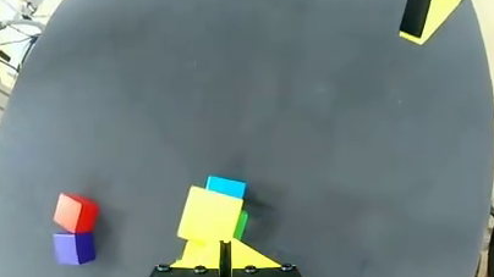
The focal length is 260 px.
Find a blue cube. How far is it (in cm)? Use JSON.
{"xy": [234, 188], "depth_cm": 19.8}
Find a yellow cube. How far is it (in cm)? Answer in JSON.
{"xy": [209, 217], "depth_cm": 13.7}
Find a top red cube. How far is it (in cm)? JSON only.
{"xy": [76, 212], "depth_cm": 20.0}
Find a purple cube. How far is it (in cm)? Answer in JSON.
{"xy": [73, 249], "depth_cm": 19.3}
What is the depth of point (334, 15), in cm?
25.9
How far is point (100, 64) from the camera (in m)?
0.26
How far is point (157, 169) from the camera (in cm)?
23.5
